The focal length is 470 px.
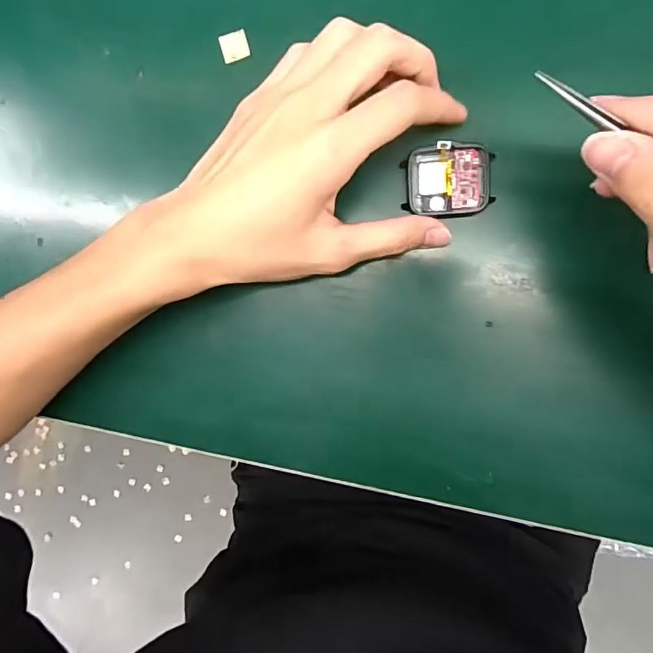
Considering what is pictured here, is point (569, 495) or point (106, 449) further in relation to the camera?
point (106, 449)

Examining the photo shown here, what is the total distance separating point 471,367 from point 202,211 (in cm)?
21.5

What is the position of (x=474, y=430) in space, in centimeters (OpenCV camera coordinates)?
(10.6, 7.4, 33.9)

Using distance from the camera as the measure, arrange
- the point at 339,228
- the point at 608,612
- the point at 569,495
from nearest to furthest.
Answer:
the point at 339,228 < the point at 569,495 < the point at 608,612

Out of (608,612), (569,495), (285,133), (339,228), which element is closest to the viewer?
(285,133)

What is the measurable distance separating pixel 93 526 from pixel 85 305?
45.30 inches

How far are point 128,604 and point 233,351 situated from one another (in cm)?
114.5

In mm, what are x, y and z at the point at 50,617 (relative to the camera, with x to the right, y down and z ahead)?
(-668, 704, 1150)

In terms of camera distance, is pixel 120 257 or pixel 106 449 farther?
pixel 106 449

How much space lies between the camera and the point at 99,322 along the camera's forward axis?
9.87 inches

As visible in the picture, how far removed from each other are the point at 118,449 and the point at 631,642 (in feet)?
4.144

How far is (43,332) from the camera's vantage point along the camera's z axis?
9.88 inches

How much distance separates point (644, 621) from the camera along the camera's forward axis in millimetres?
1067

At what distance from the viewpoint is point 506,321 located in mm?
336

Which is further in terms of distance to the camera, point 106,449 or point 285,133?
point 106,449

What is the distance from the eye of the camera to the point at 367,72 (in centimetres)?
21.8

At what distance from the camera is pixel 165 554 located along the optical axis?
1.146m

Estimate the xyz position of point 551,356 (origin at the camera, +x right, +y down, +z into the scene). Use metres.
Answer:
(0.151, 0.020, 0.319)

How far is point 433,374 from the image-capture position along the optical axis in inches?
13.69

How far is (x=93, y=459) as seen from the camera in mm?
1150

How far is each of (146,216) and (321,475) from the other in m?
0.206

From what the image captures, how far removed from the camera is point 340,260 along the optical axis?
248 mm

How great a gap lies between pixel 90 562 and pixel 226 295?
118.5 cm
